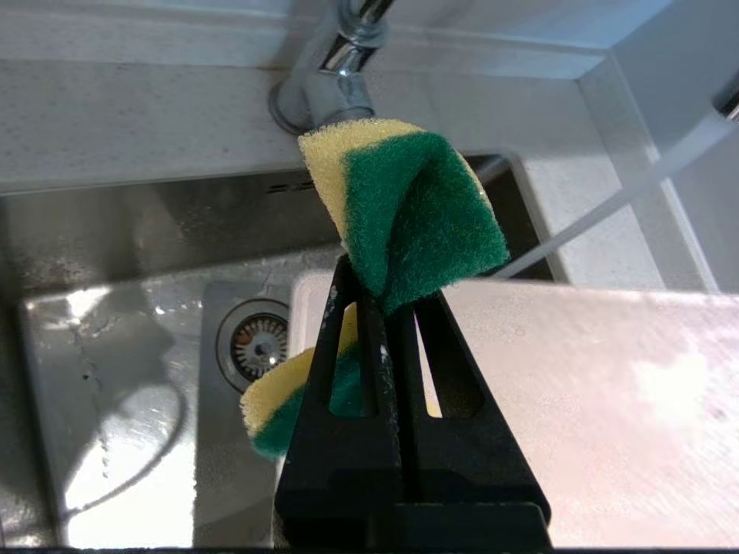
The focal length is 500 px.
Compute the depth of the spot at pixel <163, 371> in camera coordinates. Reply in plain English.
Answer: The spot at pixel <163, 371> has a depth from the camera of 52.2 cm.
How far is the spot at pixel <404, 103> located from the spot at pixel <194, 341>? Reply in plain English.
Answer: The actual distance between the spot at pixel <404, 103> and the spot at pixel <194, 341> is close to 34.6 cm.
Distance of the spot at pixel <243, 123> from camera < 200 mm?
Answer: No.
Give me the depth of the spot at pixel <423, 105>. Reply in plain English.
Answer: The camera is separated from the spot at pixel <423, 105> by 55.2 cm.
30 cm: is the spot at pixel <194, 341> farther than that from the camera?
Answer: Yes.
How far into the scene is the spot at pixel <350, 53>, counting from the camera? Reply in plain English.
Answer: Looking through the camera, the spot at pixel <350, 53> is about 36.7 cm away.
